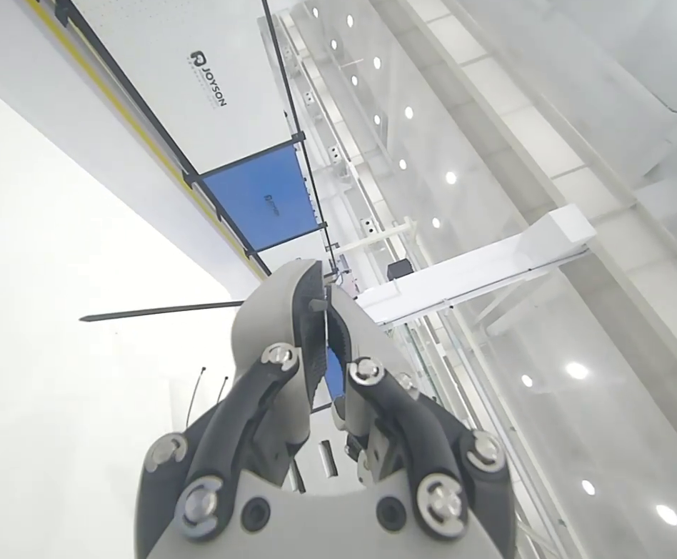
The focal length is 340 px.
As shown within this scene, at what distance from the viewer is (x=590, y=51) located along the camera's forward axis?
246.4 cm

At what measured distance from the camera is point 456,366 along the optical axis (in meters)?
5.258

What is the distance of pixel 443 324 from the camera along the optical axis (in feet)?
17.189

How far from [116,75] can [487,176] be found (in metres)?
3.464

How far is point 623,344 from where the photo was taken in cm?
273.8

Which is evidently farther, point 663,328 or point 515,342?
point 515,342

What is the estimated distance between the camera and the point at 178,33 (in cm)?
156.5

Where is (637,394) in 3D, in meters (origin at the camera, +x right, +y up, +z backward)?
(2.477, -0.952, -2.725)

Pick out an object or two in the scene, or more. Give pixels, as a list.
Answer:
- held zip tie (159, 309)

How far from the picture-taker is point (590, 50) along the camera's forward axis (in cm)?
246.2

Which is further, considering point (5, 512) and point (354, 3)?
point (354, 3)

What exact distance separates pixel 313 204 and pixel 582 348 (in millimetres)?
2884

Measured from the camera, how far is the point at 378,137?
18.801 feet

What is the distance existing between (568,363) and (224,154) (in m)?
3.753

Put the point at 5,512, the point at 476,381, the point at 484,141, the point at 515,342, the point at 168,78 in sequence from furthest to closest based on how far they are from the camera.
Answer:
the point at 476,381 > the point at 515,342 > the point at 484,141 > the point at 168,78 > the point at 5,512

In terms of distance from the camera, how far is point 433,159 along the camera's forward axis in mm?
4503

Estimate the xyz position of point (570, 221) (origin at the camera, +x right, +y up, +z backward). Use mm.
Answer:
(1748, 437, -2523)

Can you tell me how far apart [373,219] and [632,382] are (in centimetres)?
383.0
